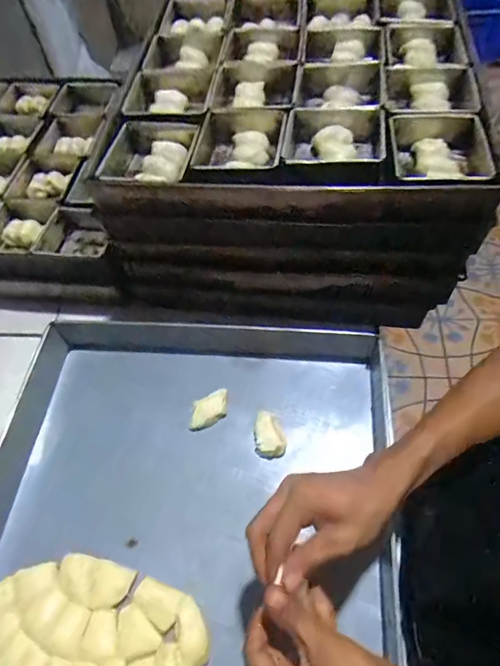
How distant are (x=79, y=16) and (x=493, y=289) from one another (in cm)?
211.8

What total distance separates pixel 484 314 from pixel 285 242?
1459 millimetres

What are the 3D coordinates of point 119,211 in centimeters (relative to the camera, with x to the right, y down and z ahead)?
(-15.5, -14.4, 51.1)

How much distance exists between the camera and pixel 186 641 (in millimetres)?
436

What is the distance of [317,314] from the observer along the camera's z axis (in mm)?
642

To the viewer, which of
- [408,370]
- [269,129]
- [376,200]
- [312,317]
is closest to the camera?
[376,200]

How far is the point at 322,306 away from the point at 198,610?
0.416 metres

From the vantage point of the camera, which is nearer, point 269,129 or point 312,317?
point 269,129

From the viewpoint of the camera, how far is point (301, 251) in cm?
54.3

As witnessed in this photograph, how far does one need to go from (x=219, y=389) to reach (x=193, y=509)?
15.6 centimetres

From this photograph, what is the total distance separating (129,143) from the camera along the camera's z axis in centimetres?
52.9

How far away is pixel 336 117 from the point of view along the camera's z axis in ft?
1.671

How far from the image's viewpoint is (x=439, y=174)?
461 mm

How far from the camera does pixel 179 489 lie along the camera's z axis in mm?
527

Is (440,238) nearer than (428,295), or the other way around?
(440,238)

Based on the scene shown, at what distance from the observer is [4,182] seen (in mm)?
735

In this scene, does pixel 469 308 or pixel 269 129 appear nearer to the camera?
pixel 269 129

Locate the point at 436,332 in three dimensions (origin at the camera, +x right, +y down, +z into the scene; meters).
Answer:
(0.738, -0.002, 1.637)

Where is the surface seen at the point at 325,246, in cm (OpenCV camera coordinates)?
(9.4, -10.7, 52.7)

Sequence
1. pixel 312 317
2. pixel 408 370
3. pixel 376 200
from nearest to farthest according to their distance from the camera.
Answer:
pixel 376 200 → pixel 312 317 → pixel 408 370

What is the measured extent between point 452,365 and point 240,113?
1.348 m

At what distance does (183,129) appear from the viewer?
527 mm

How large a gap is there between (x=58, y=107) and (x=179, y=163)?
16.92 inches
